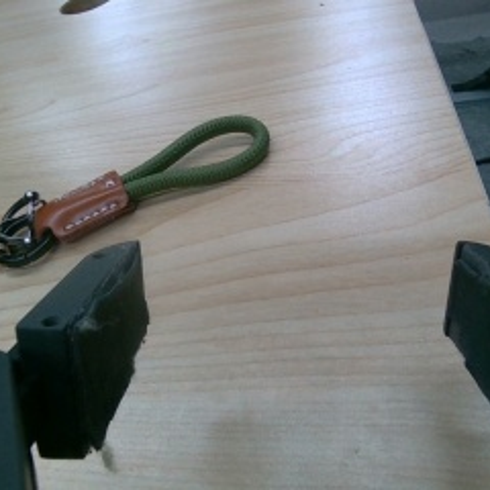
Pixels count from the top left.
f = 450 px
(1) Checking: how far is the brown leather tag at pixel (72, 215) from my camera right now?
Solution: About 17.5 centimetres from the camera.
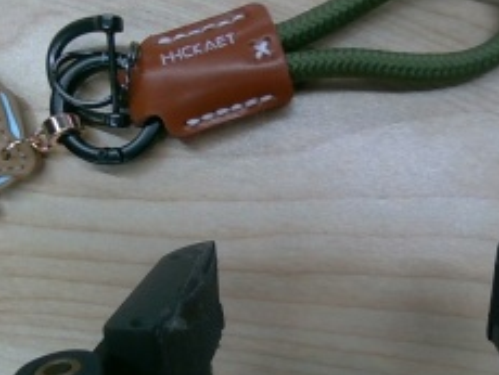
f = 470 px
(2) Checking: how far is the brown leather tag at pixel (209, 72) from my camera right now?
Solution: About 11.0 centimetres from the camera.
